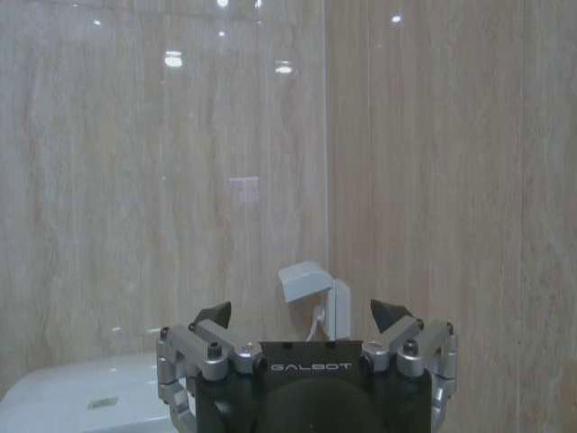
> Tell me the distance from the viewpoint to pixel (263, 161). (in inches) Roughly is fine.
approx. 30 in
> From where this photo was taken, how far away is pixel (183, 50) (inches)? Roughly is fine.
approx. 29 in
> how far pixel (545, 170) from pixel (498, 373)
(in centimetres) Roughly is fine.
approx. 16 cm
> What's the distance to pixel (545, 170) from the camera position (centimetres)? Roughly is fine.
approx. 27 cm
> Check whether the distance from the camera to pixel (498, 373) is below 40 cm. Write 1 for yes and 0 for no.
1
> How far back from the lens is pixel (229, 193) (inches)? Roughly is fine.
approx. 30 in
